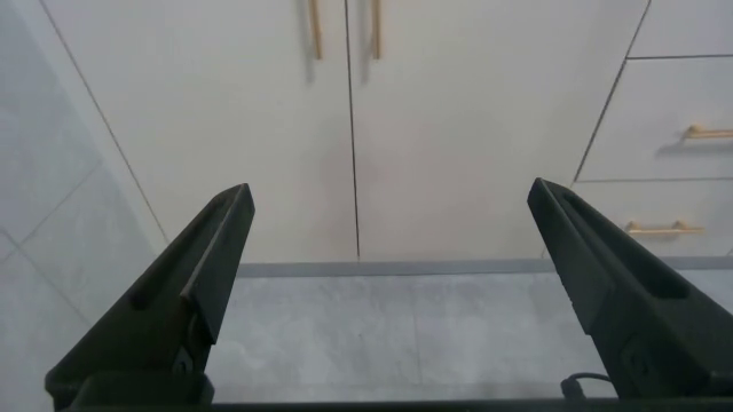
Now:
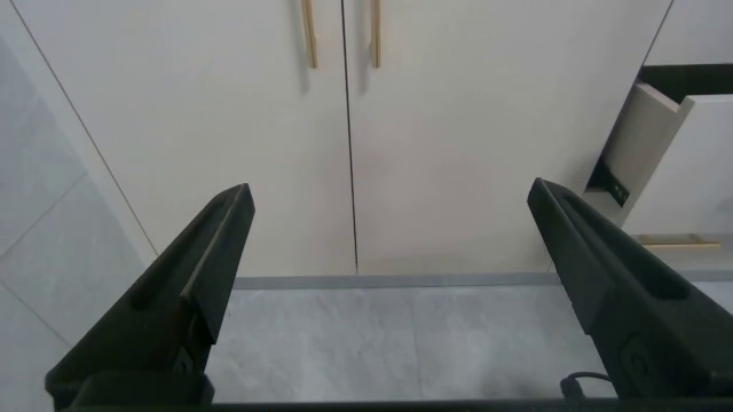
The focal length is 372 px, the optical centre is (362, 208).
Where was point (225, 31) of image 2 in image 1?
[236, 25]
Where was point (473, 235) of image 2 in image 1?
[470, 222]
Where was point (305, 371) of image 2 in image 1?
[309, 353]
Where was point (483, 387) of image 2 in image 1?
[481, 371]
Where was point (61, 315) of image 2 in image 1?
[79, 294]
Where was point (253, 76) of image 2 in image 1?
[262, 67]
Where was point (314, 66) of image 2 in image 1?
[319, 58]
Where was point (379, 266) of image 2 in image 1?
[380, 253]
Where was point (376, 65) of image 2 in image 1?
[377, 56]
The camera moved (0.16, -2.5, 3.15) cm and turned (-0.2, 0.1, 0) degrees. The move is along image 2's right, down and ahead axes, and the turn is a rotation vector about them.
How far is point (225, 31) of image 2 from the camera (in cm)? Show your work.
Same point in image 1: (236, 25)
Lens distortion: small
Corrected for the turn = (236, 25) rotated by (0.2, -0.1, 0) degrees = (235, 23)
Disparity in x = 235 − 225 = 10 px
Pixels from centre = 235 − 362 = -127 px
Depth = (focal length × move right − pixels from centre × move ahead) ÷ disparity = (372 × 0.16 − (-127) × 3.15) ÷ 10 = (59.52 − (-400.05)) ÷ 10 = 459.57 ÷ 10 = 46.0 cm
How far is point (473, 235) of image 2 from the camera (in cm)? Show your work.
Same point in image 1: (470, 222)
Lens distortion: small
Corrected for the turn = (470, 222) rotated by (0.2, -0.1, 0) degrees = (469, 221)
Disparity in y = 221 − 235 = -14 px
Pixels from centre = 221 − 208 = 13 px
Depth = (focal length × move down − pixels from centre × move ahead) ÷ disparity = (372 × (-2.5) − 13 × 3.15) ÷ (-14) = (-930 − 40.95) ÷ (-14) = -970.95 ÷ (-14) = 69.4 cm
